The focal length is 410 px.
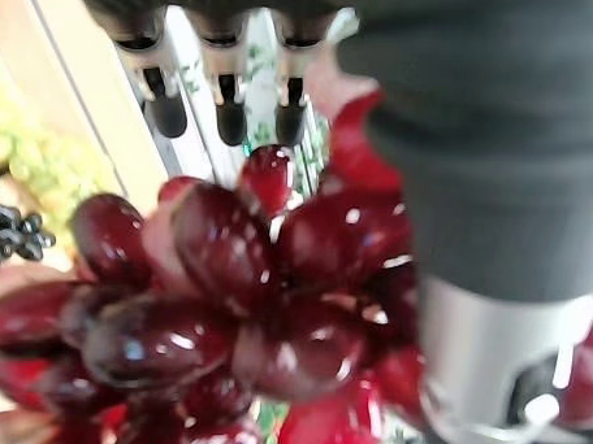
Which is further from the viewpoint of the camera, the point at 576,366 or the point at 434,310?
the point at 576,366

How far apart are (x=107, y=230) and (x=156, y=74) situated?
50 millimetres

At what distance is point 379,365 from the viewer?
4.12 inches

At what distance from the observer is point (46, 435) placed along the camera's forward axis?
0.110 m

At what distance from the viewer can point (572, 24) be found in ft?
0.134

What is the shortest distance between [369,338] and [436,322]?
42 mm

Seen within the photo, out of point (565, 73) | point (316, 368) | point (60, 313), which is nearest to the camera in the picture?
point (565, 73)

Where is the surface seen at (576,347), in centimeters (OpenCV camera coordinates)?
(7.2, 3.3, 10.5)

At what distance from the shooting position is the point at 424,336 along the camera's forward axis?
0.230ft

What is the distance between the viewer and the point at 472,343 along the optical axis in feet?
0.205

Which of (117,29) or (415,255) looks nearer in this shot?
(415,255)

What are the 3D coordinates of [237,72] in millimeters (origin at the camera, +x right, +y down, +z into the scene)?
(-20, -49, 140)

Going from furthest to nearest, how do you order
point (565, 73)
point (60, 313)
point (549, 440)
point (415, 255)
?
point (549, 440)
point (60, 313)
point (415, 255)
point (565, 73)

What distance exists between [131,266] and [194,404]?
0.045 m

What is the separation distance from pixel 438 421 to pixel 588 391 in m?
0.056

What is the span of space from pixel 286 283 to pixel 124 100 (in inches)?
18.24

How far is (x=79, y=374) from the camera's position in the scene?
107 mm

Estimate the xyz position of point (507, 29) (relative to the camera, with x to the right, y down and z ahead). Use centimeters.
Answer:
(2.0, -1.8, 4.3)

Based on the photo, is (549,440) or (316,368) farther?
(549,440)

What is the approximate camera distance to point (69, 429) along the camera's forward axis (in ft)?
0.357

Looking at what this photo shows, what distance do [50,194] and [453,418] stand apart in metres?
0.482

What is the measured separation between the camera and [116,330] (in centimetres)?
8.6

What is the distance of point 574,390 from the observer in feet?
0.345
